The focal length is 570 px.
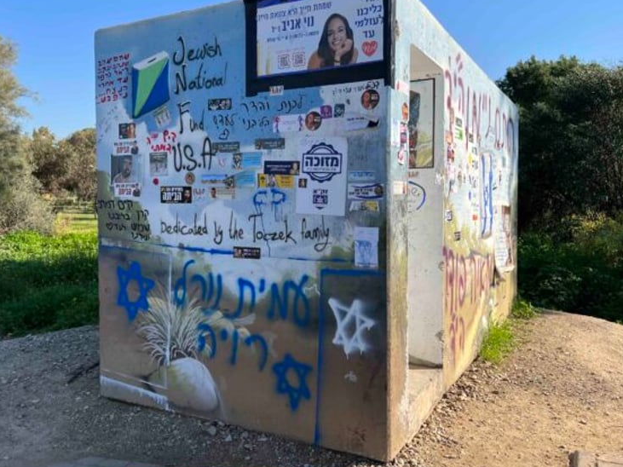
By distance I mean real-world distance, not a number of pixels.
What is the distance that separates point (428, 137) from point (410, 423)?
224 centimetres

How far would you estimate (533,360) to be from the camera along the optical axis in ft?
19.6

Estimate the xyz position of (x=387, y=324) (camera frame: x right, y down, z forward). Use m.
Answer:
(0.46, 0.55, 3.46)

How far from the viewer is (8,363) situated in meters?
5.78

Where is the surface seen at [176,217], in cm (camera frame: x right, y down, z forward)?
(-101, -12, 422)

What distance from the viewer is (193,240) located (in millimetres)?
4148

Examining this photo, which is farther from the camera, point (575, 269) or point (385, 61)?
point (575, 269)

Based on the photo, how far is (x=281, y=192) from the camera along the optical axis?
12.3 feet

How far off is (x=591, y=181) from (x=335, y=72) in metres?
11.2

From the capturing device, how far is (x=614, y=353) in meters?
6.41

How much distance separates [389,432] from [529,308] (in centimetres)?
537

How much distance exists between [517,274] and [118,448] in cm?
813

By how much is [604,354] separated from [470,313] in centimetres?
181

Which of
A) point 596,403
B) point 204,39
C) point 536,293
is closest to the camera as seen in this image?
point 204,39

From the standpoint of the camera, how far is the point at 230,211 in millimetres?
3967

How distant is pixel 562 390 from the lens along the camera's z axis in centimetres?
523

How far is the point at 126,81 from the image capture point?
14.5 ft

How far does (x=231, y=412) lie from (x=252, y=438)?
253mm

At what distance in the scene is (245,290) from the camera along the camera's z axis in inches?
155

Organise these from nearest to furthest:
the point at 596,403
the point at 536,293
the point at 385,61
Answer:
the point at 385,61, the point at 596,403, the point at 536,293

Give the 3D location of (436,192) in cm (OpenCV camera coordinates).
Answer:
(102, -34, 460)

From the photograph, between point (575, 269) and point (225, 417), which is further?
point (575, 269)

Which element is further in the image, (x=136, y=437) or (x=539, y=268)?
(x=539, y=268)
